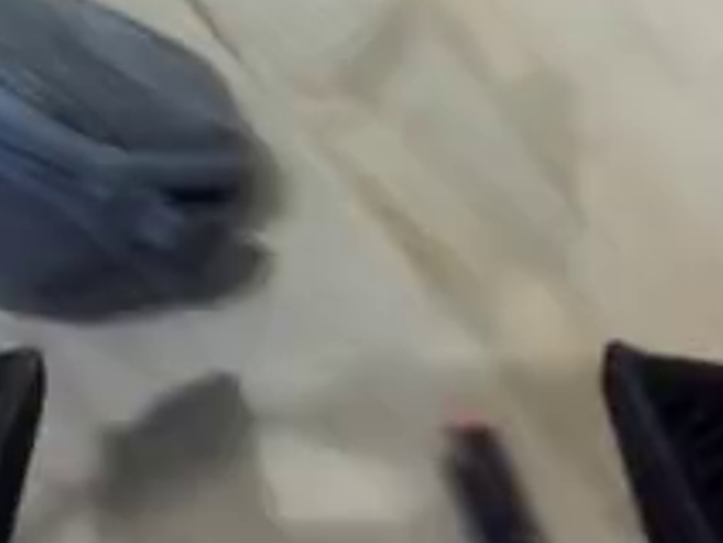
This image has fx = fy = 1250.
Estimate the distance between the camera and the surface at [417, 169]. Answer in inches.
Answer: 13.8in
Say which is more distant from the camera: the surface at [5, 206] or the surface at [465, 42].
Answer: The surface at [465, 42]
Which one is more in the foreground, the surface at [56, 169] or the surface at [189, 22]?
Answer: The surface at [56, 169]
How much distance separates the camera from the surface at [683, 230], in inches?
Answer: 13.8in
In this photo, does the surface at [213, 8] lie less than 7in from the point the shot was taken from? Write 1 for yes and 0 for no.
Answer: 0
